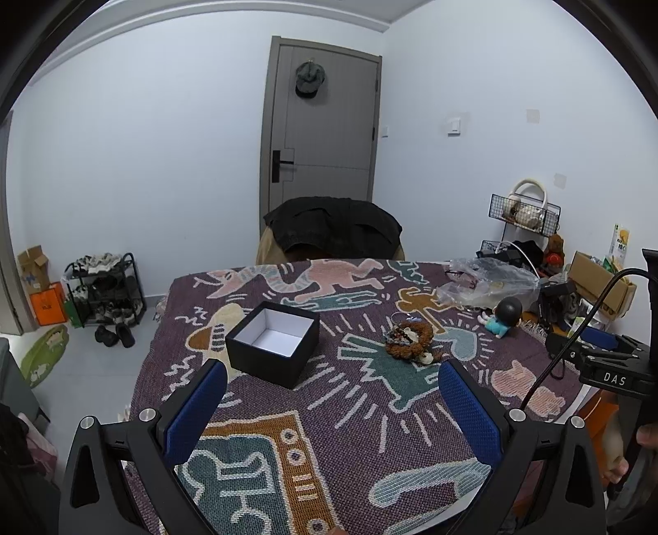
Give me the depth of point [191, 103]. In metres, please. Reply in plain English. Looks like 1.17 m.
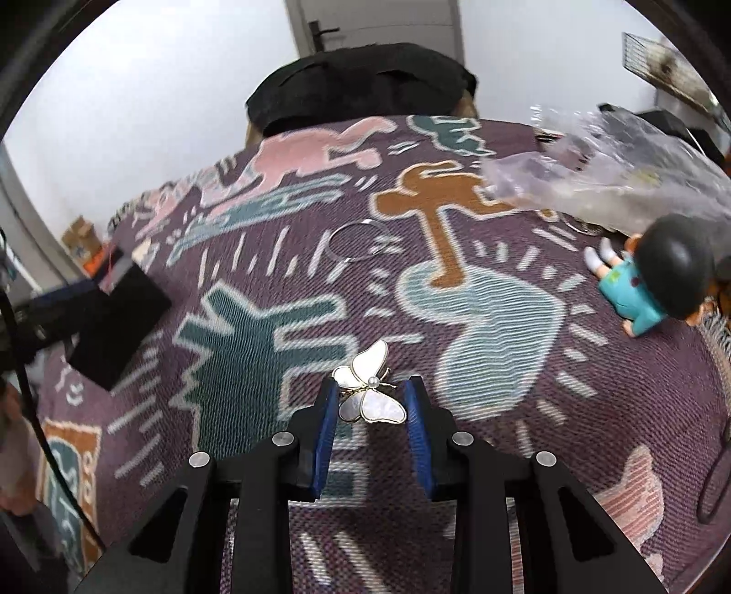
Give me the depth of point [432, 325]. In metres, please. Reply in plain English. Looks like 0.16 m.
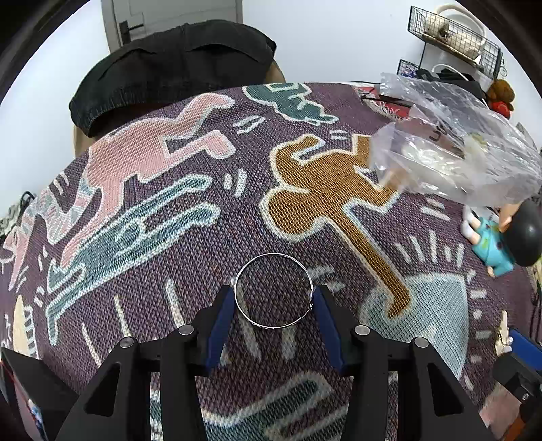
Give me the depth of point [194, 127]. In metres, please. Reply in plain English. Looks like 0.21 m.
